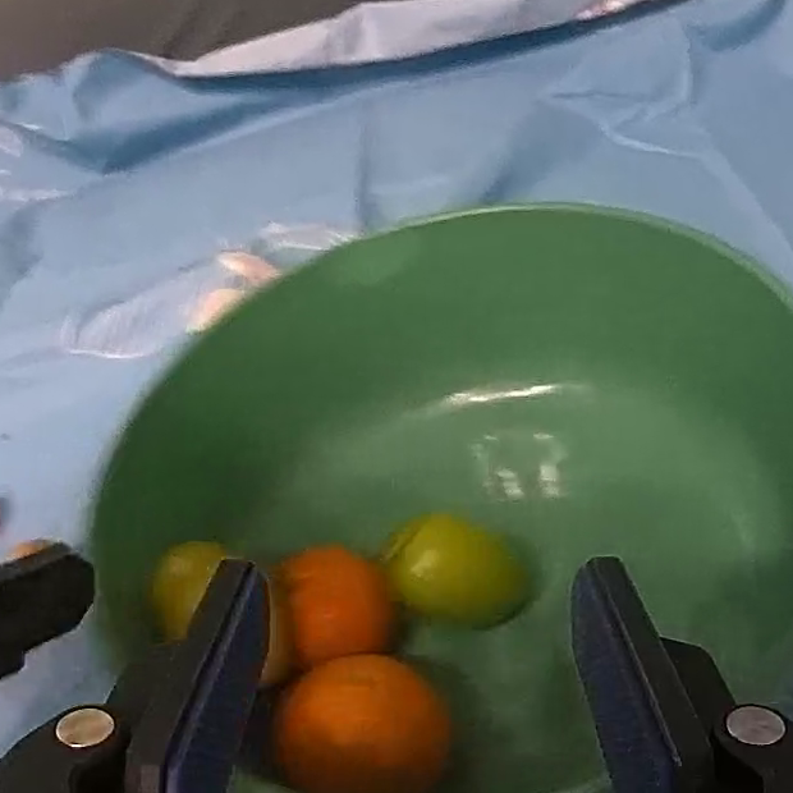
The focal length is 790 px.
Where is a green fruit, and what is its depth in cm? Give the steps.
Location: (458, 565)
Opposite edges: (388, 543), (524, 606)
Apparent size = sqrt((524 - 388)^2 + (606 - 543)^2) = 150 px
Physical size ≈ 4.5 cm
Depth = focal length * physical size / apparent size = 790 * 4.5 / 150 = 23.7 cm
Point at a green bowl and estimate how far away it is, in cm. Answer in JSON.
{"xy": [560, 316], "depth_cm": 27.2}
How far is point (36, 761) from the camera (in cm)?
6.8
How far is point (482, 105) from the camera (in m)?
0.508
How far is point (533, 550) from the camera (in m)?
0.249
